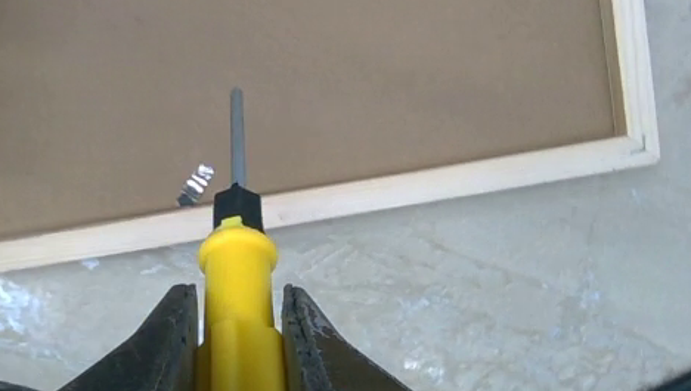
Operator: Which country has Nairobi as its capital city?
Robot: Nairobi is the capital of Kenya.
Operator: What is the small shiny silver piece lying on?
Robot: The brown board
Operator: So how far away from us is point <194, 300> in this picture?
Robot: 12.8 centimeters
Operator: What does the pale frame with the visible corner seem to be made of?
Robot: Light-coloured wood
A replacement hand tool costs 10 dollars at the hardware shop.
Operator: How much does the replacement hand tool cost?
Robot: The replacement hand tool costs 10 dollars.
Operator: Between the yellow screwdriver at <238, 258> and point <294, 345>, which is at greater depth?
Robot: the yellow screwdriver at <238, 258>
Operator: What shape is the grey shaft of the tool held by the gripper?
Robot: The shaft is a thin, straight rod.
